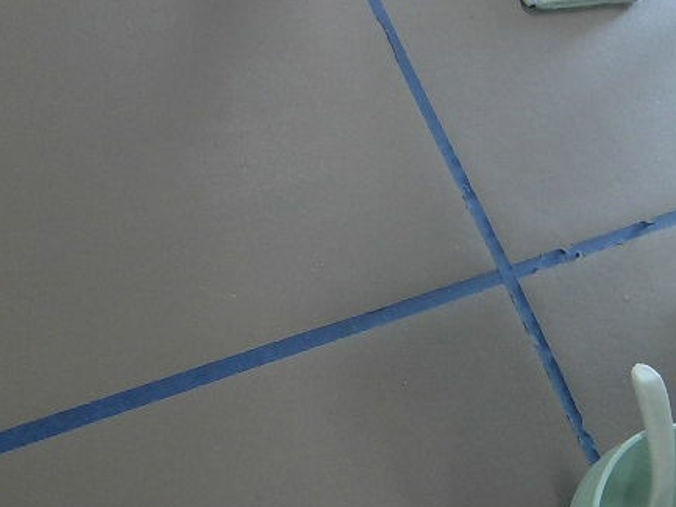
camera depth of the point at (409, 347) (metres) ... 0.415
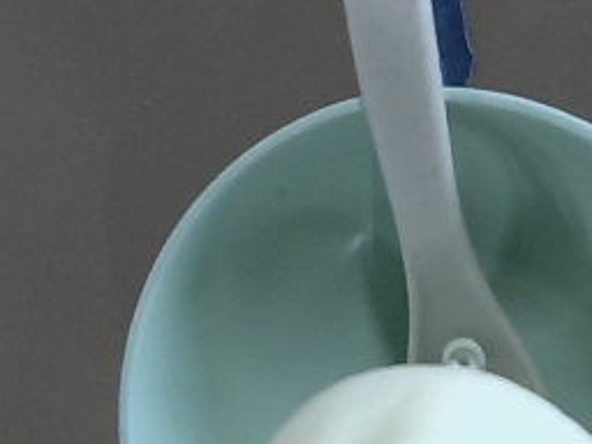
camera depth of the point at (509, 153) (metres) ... 0.222
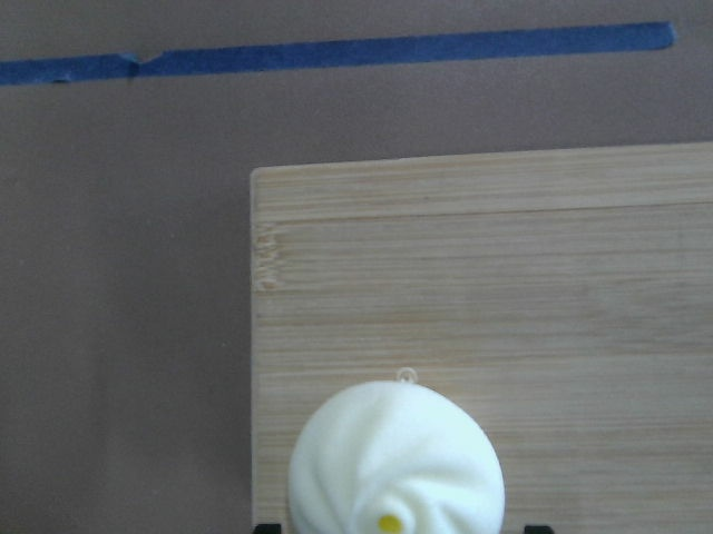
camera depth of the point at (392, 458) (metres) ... 0.131
